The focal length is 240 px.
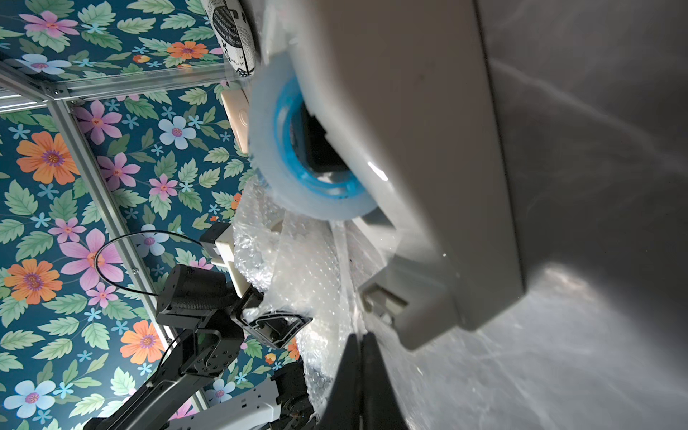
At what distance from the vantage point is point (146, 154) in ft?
2.25

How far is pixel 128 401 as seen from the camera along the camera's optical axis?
350 mm

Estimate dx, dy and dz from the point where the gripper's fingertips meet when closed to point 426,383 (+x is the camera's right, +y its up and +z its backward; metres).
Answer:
(0.054, -0.069, -0.083)

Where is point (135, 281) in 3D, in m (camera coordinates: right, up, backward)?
(-0.588, -0.180, -0.647)

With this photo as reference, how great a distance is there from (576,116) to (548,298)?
0.170ft

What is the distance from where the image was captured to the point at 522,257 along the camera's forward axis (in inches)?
3.11

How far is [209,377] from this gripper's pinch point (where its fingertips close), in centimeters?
38.2

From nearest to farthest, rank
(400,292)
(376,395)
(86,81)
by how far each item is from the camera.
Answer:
(376,395) → (400,292) → (86,81)

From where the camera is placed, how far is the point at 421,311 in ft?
0.25

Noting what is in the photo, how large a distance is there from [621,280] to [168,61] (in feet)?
2.88

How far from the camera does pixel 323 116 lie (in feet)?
0.20

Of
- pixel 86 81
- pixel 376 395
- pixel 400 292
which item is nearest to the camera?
pixel 376 395

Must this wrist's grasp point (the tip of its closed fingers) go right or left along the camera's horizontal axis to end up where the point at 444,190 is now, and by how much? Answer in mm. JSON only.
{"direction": "right", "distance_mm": 24}

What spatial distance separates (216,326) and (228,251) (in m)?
0.14

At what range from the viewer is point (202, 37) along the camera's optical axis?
22.50 inches

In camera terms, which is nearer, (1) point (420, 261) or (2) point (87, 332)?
(1) point (420, 261)

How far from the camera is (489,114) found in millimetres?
68

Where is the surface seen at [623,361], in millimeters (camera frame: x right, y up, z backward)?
(72, -38, -64)

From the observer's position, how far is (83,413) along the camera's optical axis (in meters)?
0.64

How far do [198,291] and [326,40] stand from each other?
0.36 metres

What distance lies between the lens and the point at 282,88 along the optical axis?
6.5 cm

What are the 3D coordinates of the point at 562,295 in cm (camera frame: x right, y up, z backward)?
(6.3, -2.4, -7.3)

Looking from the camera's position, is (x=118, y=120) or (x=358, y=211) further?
(x=118, y=120)

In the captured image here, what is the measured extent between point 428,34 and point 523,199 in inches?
2.04

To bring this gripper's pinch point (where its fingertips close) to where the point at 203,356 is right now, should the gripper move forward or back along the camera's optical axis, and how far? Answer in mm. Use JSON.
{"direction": "forward", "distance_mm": 241}

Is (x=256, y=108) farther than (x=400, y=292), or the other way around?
(x=400, y=292)

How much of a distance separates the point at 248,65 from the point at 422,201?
291 mm
